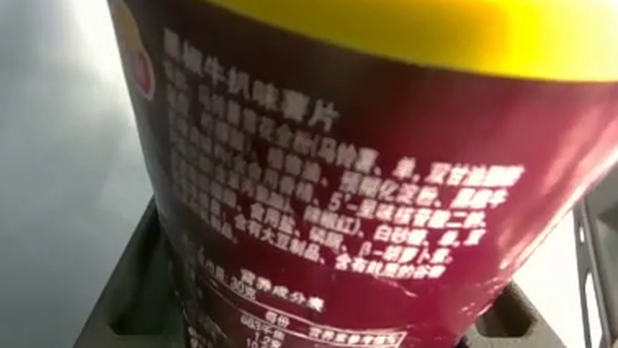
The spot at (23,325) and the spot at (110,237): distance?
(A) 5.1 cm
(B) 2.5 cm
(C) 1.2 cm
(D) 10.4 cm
(A) 5.1 cm
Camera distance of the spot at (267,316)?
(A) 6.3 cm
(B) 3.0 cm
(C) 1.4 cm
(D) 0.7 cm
(A) 6.3 cm
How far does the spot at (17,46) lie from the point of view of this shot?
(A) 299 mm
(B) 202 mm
(A) 299 mm
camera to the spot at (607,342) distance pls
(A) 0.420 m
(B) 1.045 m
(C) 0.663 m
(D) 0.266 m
(A) 0.420 m
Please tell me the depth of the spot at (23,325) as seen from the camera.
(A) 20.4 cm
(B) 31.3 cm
(A) 20.4 cm
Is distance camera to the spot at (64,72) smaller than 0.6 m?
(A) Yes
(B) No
(A) Yes
